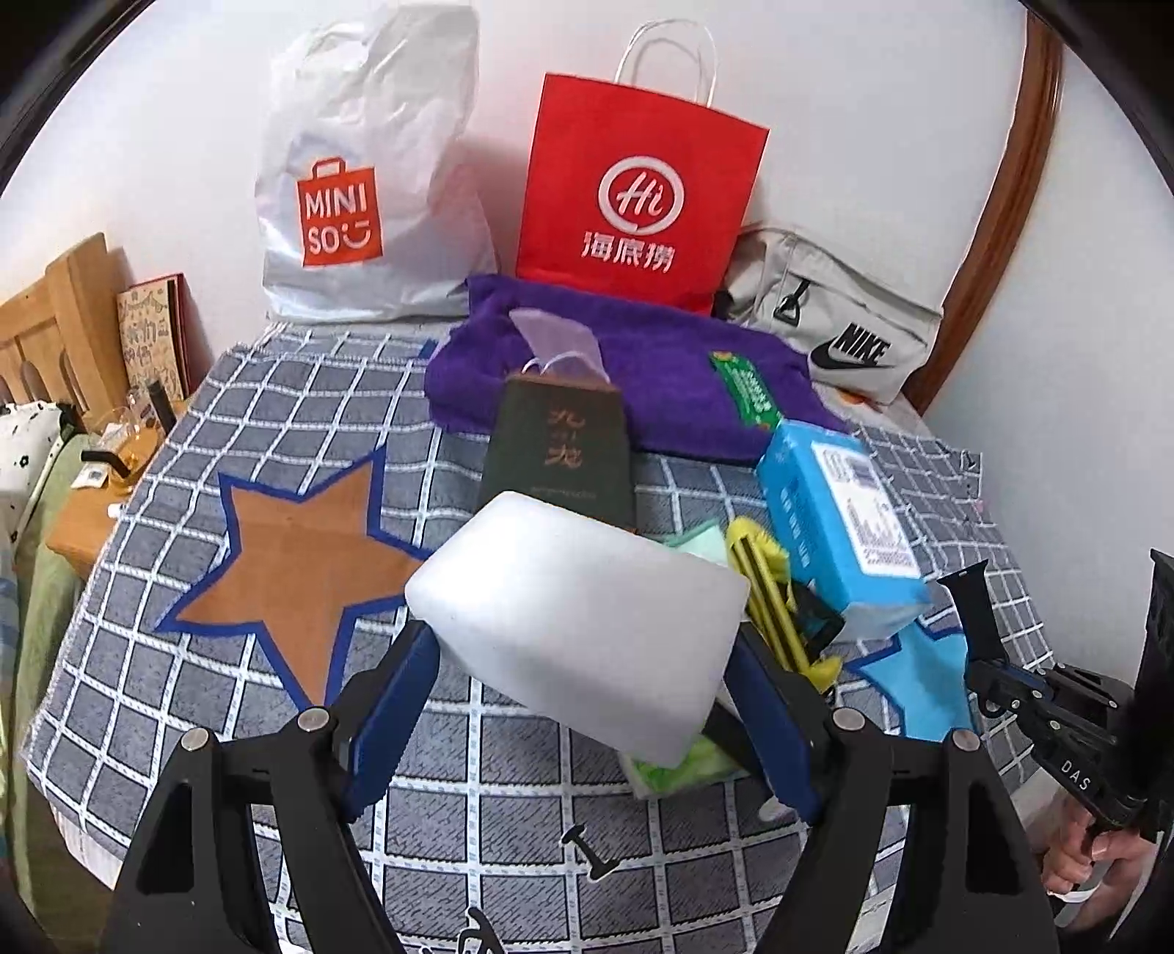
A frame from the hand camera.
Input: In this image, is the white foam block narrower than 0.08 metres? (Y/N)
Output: Y
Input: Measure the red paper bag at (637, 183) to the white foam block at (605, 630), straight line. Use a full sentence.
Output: The direct distance between the red paper bag at (637, 183) and the white foam block at (605, 630) works out to 0.436 metres.
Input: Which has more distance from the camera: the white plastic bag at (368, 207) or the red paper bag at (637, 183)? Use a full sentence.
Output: Comparing the white plastic bag at (368, 207) and the red paper bag at (637, 183), the more distant object is the red paper bag.
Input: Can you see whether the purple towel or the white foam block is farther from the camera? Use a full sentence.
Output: Between the purple towel and the white foam block, the more distant from the lens is the purple towel.
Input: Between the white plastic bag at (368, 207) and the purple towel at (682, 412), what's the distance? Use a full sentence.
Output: Taking depth into account, the white plastic bag at (368, 207) and the purple towel at (682, 412) are 0.315 metres apart.
